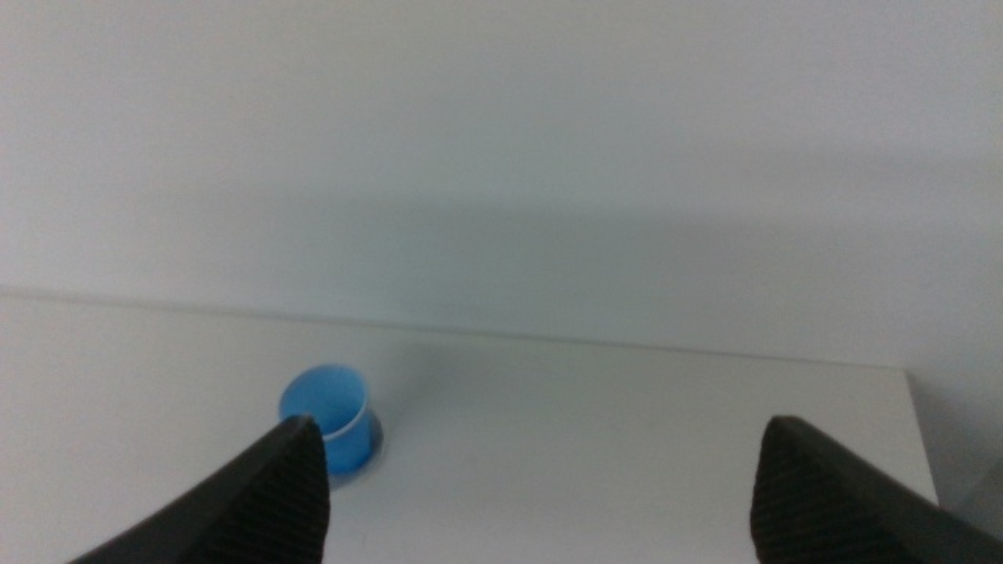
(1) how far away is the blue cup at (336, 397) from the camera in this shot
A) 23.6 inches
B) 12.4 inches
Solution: A)
